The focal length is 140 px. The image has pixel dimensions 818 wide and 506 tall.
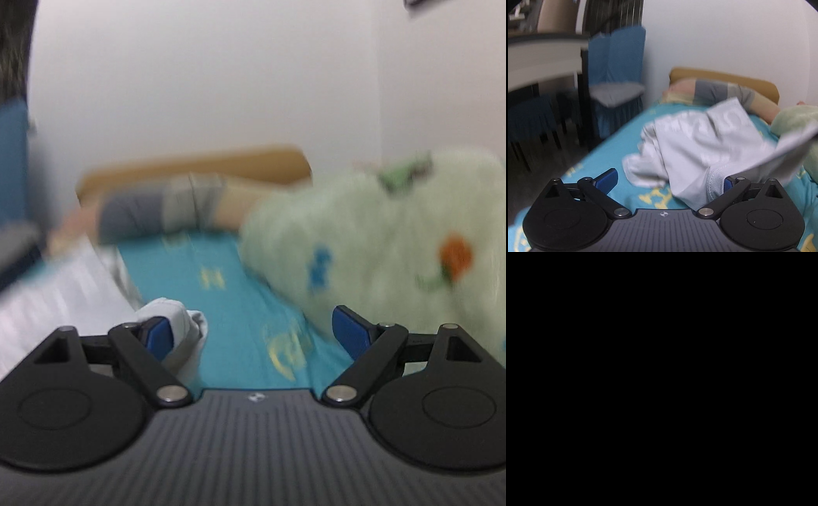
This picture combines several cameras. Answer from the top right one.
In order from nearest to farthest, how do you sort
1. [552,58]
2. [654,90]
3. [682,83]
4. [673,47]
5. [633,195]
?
[633,195] → [552,58] → [682,83] → [673,47] → [654,90]

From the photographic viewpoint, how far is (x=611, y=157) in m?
0.29

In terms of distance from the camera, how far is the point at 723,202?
0.07m

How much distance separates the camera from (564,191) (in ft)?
0.22

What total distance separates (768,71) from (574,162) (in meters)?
1.55

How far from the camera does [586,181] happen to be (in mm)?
87

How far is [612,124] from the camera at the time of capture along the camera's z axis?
812 millimetres

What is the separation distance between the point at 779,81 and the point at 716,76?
0.56 m

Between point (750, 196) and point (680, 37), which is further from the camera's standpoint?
point (680, 37)

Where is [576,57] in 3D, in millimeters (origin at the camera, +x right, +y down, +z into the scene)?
(-394, -348, 490)

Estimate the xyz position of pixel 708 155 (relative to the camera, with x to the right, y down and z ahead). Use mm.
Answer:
(67, 32, 213)

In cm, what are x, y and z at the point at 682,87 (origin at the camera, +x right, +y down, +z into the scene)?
(8.7, -22.8, 67.1)

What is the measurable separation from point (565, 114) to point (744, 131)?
1.29 meters

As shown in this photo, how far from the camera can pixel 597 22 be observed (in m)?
1.13

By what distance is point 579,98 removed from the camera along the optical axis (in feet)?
2.07

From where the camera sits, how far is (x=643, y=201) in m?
0.19

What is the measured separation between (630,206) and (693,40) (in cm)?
114.2

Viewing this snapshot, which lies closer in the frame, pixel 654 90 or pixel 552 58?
pixel 552 58

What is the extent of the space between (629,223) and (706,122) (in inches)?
10.33

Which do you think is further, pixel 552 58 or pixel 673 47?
pixel 673 47

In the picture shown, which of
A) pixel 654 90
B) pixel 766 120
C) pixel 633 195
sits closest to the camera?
pixel 633 195

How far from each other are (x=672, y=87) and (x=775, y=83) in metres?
0.86

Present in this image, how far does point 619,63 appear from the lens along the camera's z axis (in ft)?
3.19
